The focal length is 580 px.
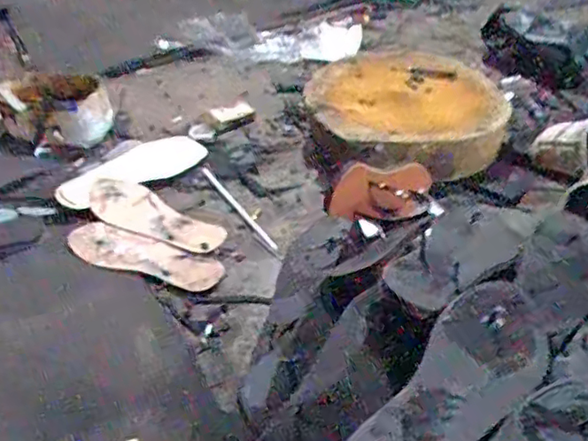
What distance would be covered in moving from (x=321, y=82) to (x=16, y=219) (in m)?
0.57

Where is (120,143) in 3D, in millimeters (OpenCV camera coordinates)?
(-330, -148, 1112)

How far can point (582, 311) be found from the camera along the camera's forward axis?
0.56 metres

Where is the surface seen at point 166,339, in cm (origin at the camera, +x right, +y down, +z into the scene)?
(-16.2, 15.1, 74.0)

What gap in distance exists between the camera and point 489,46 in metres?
1.25

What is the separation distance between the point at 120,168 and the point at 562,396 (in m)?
0.83

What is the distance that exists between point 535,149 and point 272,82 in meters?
0.58

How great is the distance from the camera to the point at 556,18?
4.115 ft

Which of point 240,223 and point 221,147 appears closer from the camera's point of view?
point 240,223

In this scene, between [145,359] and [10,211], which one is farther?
[10,211]

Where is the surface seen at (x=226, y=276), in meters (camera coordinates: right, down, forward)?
(-0.094, 0.078, 0.805)

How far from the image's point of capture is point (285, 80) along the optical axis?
124.7 cm

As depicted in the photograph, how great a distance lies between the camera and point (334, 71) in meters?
1.09

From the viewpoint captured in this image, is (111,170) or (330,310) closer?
(330,310)

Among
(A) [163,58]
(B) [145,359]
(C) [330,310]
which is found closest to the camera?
(C) [330,310]

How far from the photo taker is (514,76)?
46.65 inches

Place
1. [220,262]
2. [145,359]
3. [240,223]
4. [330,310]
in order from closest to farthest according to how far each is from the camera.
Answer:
[330,310] → [145,359] → [220,262] → [240,223]

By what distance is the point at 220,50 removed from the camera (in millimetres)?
1443

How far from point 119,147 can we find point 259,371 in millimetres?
601

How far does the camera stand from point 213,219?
3.046 feet

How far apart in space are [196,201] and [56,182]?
0.24 m

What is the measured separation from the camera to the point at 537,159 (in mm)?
917

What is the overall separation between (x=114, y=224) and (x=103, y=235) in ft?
0.10
